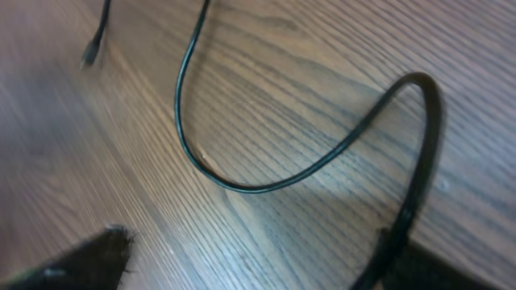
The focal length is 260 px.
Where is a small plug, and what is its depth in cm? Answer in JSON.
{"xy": [93, 47], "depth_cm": 26.6}
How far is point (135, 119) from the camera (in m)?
0.250
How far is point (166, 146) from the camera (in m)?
0.233
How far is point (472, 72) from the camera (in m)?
0.147
